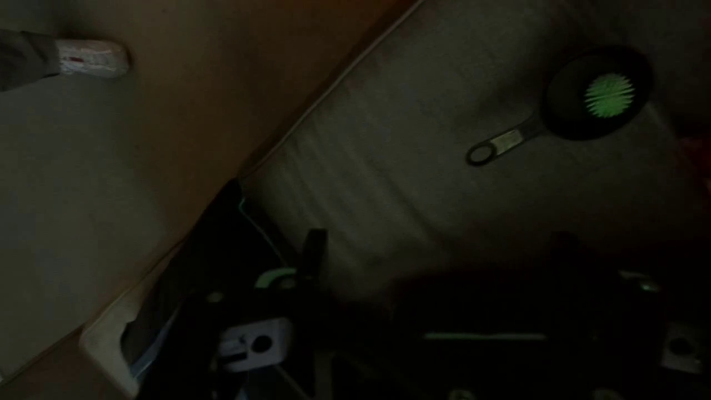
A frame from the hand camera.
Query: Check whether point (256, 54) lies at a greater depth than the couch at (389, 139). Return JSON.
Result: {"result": true}
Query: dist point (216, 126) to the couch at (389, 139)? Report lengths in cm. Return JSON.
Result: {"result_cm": 79.1}
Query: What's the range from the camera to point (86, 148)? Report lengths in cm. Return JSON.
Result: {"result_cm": 138.5}
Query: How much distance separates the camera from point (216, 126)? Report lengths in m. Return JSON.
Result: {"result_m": 1.140}
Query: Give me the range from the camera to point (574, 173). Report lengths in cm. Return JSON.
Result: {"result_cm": 42.8}
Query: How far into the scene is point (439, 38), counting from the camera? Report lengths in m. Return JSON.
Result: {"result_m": 0.425}
